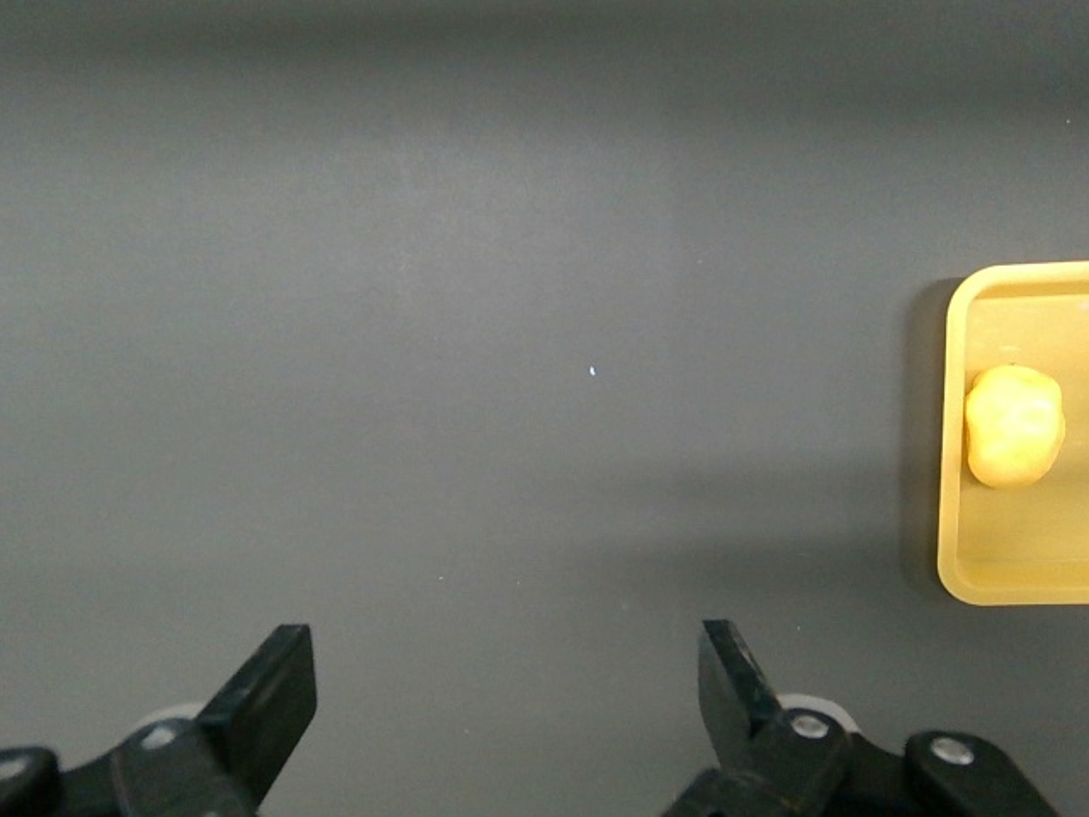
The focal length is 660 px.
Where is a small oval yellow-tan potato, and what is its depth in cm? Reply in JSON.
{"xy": [1014, 421], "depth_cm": 48.4}
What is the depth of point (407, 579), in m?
0.57
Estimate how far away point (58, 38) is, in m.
0.53
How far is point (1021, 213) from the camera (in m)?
0.50
